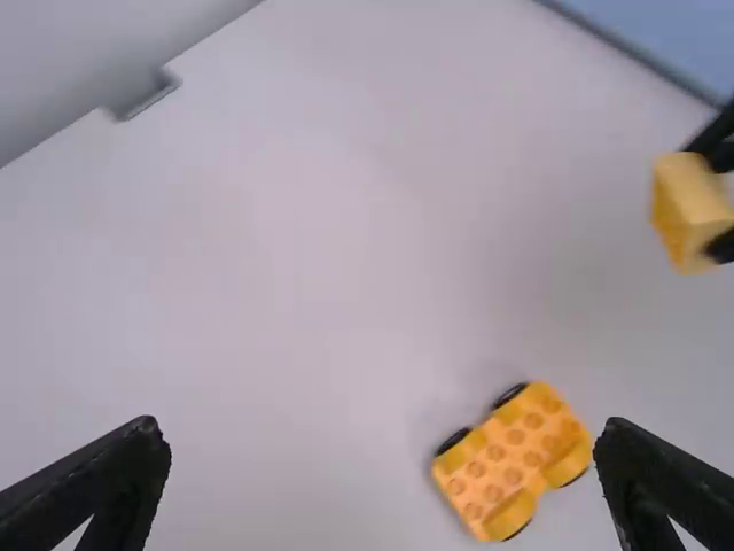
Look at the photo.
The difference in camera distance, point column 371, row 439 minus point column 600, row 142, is -10.7 cm.
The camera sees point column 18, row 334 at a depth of 30.2 cm.
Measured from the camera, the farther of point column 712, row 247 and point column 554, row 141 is point column 554, row 141.
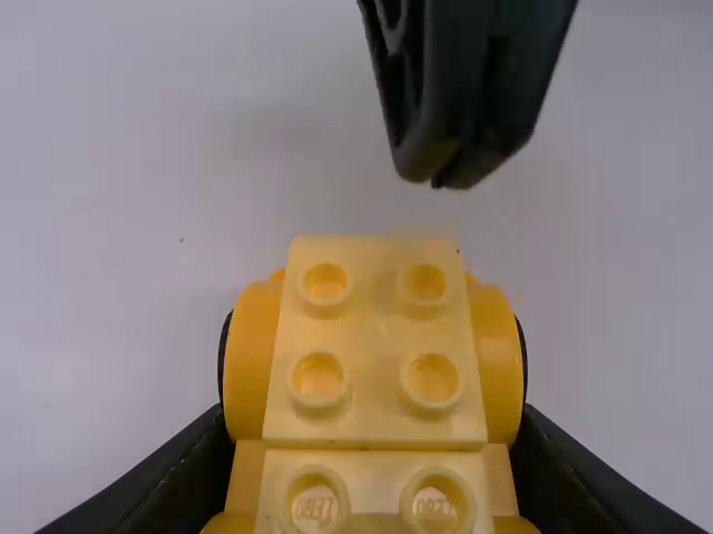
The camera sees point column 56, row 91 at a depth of 17.9 cm.
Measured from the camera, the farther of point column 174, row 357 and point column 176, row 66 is point column 176, row 66.
